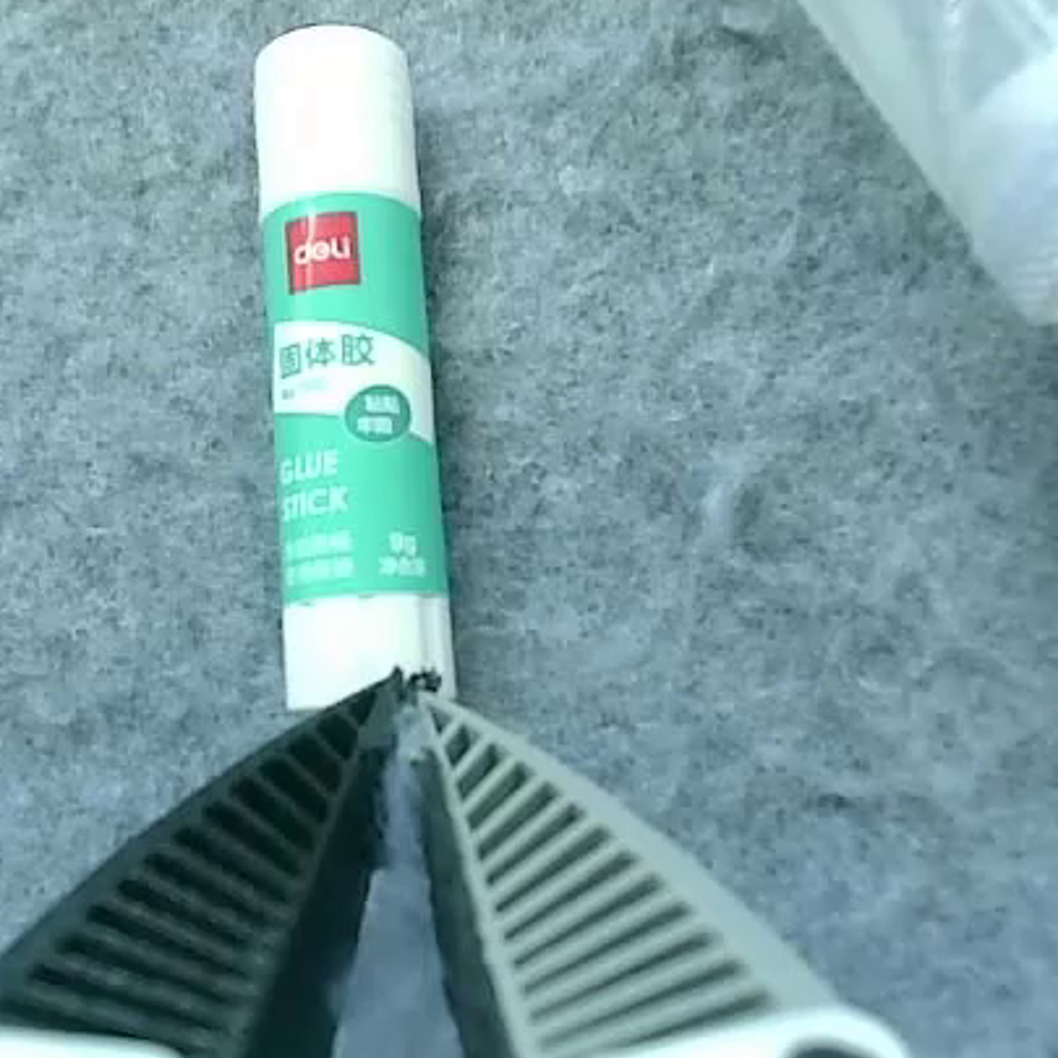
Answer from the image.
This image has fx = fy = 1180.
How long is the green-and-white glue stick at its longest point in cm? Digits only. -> 7.9
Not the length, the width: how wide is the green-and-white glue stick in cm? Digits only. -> 1.8
